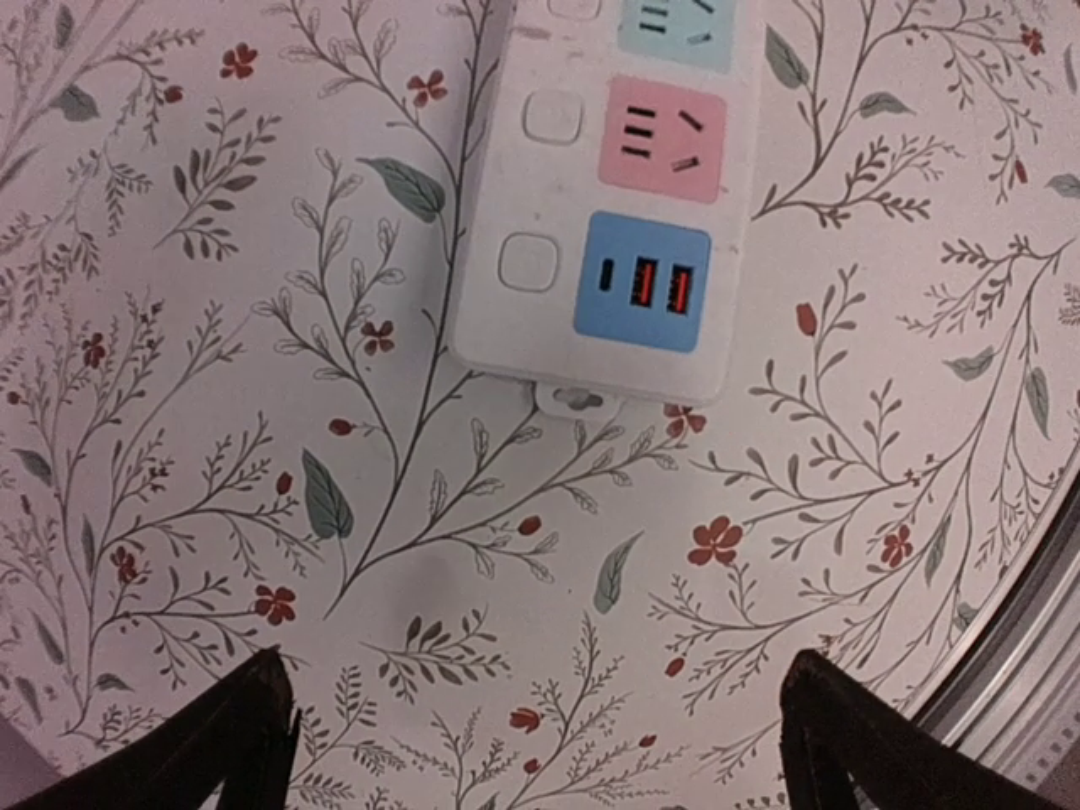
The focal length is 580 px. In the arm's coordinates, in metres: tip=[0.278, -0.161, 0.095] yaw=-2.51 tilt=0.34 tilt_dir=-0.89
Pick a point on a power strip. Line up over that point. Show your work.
Power strip: pixel (598, 282)
Where the gripper would land: (541, 526)
Error right in the picture ≈ 0.015 m
Error up in the picture ≈ 0.076 m
Picture right, in the arm's axes = (cos(yaw), sin(yaw)) = (cos(-2.51), sin(-2.51)) = (-0.807, -0.590)
Picture up, in the arm's axes = (-sin(yaw), cos(yaw)) = (0.590, -0.807)
Move = error right × picture right + error up × picture up = 0.015 × (-0.807, -0.590) + 0.076 × (0.590, -0.807) = (0.033, -0.070) m
New position = tip + move = (0.278, -0.161) + (0.033, -0.070) = (0.311, -0.231) m
Distance to move = √(0.033² + (-0.070)²) = 0.077 m
Lined up before the move (within 0.02 m)? 0.077 ≥ 0.02, so no
